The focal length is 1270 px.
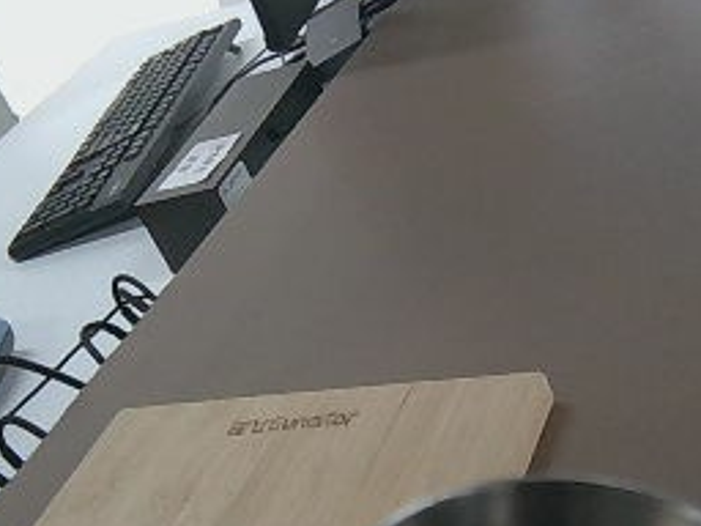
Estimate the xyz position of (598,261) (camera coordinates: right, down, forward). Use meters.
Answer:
(0.122, -0.001, 0.623)

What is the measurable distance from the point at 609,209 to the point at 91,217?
0.660m

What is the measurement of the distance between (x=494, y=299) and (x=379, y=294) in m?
0.077

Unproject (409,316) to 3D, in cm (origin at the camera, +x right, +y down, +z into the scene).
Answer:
(3.0, 2.7, 65.1)

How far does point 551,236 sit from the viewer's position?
2.161 feet

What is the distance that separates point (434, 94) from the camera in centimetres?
89.6

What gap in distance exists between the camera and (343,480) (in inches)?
20.68

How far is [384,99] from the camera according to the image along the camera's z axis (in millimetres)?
924

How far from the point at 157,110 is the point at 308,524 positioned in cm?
91.2

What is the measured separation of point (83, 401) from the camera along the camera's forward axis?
2.352 ft

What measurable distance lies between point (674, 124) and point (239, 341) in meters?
0.270

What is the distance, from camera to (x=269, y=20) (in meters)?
1.002

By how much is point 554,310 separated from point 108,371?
0.901ft

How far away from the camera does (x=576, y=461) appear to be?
501 mm

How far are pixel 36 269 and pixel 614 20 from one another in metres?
0.597

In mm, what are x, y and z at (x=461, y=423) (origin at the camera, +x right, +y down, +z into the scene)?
(46, 67, 525)

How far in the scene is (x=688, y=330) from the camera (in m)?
0.544

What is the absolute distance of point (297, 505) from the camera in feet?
1.718
